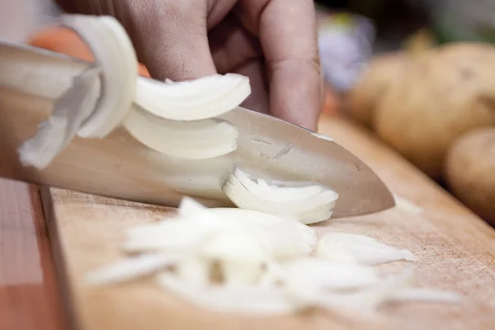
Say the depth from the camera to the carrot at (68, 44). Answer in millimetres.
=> 465 millimetres
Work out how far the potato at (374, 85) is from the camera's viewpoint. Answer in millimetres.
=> 486 millimetres
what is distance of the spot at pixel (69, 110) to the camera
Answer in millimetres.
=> 274 millimetres
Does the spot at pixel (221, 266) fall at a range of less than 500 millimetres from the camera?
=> yes
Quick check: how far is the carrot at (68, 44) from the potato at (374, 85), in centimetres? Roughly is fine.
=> 18 centimetres
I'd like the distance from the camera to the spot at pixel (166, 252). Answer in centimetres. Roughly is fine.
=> 26 centimetres
